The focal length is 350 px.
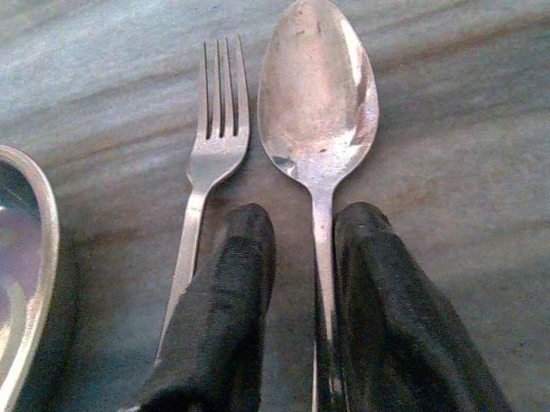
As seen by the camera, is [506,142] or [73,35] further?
[73,35]

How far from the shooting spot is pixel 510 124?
0.099 metres

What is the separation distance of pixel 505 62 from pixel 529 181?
0.144ft

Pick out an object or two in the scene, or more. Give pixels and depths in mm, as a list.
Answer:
- spoon (320, 103): 116 mm
- fork (204, 172): 116 mm

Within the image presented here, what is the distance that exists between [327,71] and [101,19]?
0.147 m

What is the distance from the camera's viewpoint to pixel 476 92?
0.107m

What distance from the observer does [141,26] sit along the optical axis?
0.177 m

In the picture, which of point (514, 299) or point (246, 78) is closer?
point (514, 299)

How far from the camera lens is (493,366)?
0.074 metres

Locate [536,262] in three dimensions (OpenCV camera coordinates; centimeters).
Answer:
(6.4, 1.5, 8.1)

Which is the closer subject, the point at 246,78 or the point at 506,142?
the point at 506,142

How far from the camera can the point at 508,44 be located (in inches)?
4.39

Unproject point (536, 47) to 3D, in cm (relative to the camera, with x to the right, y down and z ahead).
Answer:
(8.4, -4.8, 10.8)

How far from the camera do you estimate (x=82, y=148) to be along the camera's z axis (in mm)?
146

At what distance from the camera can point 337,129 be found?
0.111 meters

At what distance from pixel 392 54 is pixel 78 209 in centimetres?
12.9

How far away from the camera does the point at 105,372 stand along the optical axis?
0.098 m

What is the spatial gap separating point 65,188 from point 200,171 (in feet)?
0.201
